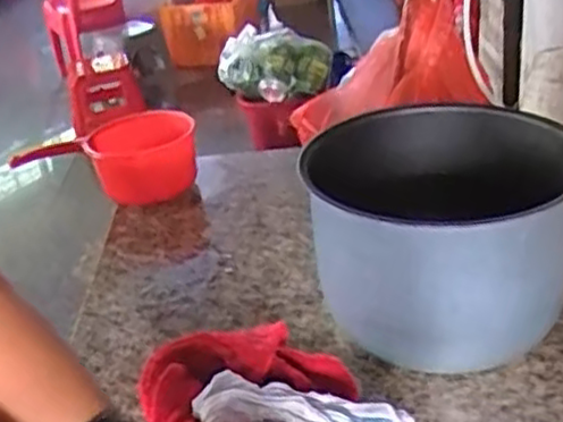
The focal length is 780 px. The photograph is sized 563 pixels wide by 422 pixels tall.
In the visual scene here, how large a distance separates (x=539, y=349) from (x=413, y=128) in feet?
0.78

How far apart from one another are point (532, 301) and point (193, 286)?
13.67 inches

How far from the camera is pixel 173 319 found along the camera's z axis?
30.21 inches

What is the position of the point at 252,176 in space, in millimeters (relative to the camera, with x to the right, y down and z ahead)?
(-39, -47, 1050)

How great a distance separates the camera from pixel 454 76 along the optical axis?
1121 mm

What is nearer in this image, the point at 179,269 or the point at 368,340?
the point at 368,340

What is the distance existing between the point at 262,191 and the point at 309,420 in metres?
0.46

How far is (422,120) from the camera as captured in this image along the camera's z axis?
0.76 metres

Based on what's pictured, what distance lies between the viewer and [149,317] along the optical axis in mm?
774

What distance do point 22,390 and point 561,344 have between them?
49.2 cm

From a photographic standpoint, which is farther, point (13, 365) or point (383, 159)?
point (383, 159)

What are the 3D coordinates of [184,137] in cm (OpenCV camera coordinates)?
(-12.6, -9.5, 100.7)

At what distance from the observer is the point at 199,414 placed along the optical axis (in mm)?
592

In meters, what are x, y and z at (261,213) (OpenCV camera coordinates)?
(-0.024, 0.003, 0.926)

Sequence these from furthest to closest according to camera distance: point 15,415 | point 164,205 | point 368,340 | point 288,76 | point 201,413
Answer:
1. point 288,76
2. point 164,205
3. point 368,340
4. point 201,413
5. point 15,415

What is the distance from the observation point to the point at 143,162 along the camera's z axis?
3.173 feet

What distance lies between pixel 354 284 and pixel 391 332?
50 mm

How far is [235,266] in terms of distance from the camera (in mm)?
838

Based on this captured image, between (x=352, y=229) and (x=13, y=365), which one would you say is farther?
(x=352, y=229)

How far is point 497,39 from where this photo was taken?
1.35m

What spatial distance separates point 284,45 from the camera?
5.193 feet

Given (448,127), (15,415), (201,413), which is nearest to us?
(15,415)

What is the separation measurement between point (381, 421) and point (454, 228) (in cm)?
15.4
